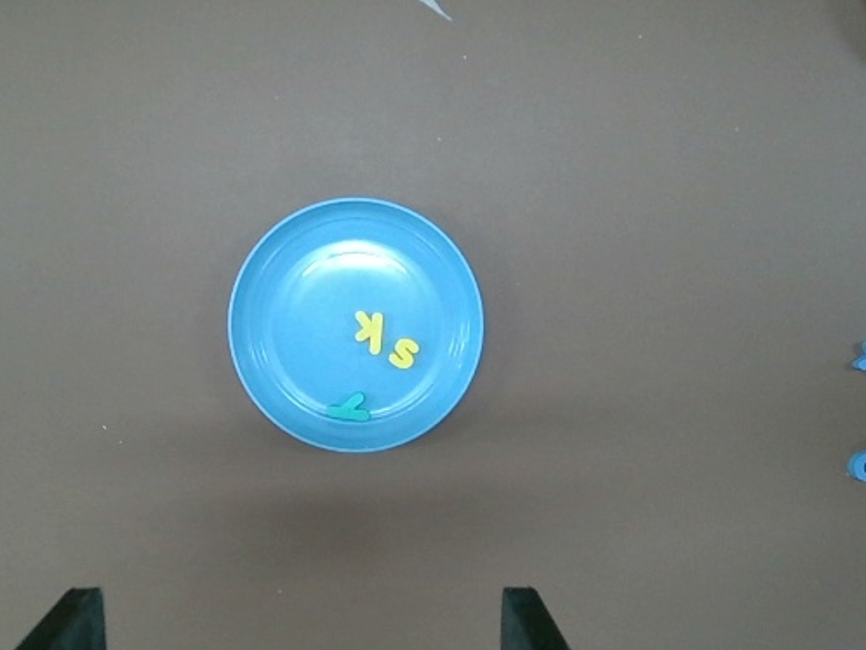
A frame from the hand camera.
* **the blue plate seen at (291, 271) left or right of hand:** left
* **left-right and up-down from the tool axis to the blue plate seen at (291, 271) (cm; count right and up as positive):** [-3.5, 9.0]
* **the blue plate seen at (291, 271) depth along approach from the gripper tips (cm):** 37.8
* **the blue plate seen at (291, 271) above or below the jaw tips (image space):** above
